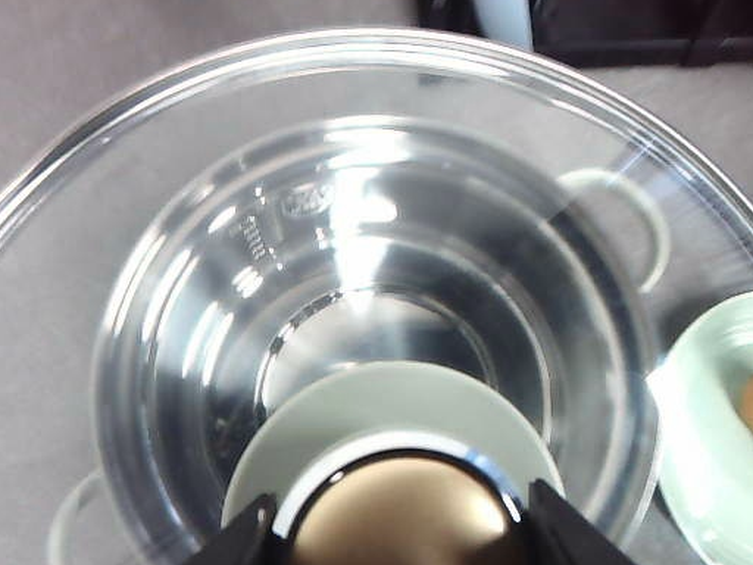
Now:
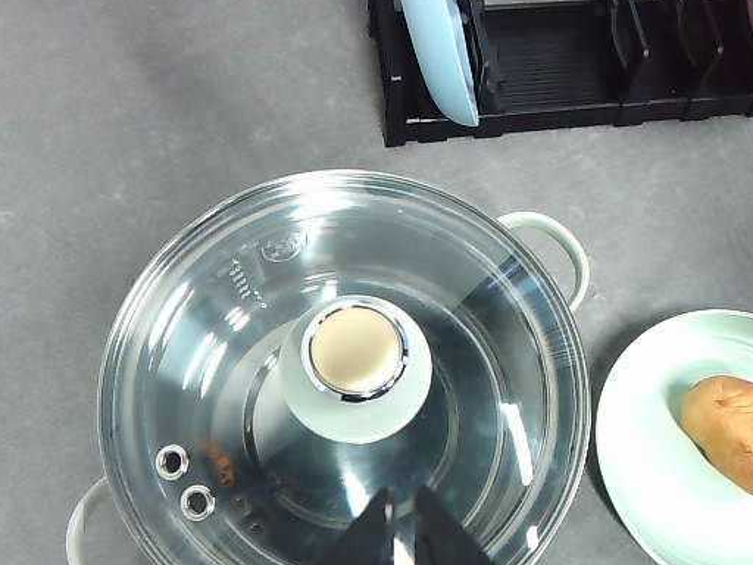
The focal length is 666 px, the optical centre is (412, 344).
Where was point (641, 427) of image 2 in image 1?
[696, 415]
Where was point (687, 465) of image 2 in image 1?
[744, 459]
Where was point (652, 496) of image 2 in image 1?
[704, 492]
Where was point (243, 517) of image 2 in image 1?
hidden
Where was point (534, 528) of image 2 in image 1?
hidden
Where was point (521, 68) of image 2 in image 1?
out of view
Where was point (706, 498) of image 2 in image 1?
out of view
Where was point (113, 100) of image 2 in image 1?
[107, 16]
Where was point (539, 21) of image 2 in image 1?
out of view
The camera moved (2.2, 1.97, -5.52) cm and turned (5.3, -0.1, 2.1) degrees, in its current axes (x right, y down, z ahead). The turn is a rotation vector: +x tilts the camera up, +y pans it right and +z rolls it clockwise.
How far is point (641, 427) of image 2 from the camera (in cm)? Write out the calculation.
Same point in image 1: (696, 415)
Lens distortion: small
Corrected for the turn = (696, 415) rotated by (-5.3, 0.1, -2.1) degrees = (705, 467)
Disparity in x = 705 − 641 = 64 px
Pixels from centre = 705 − 412 = 293 px
Depth = (focal length × move right − pixels from centre × move ahead) / disparity = (666 × 2.2 − 293 × (-5.52)) / 64 = (1465.2 − (-1617.36)) / 64 = 3082.56 / 64 = 48.2 cm
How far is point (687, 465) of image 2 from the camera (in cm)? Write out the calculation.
Same point in image 1: (744, 459)
Lens distortion: small
Corrected for the turn = (744, 459) rotated by (-5.3, 0.1, -2.1) degrees = (757, 511)
Disparity in x = 757 − 687 = 70 px
Pixels from centre = 757 − 412 = 345 px
Depth = (focal length × move right − pixels from centre × move ahead) / disparity = (666 × 2.2 − 345 × (-5.52)) / 70 = (1465.2 − (-1904.4)) / 70 = 3369.6 / 70 = 48.1 cm
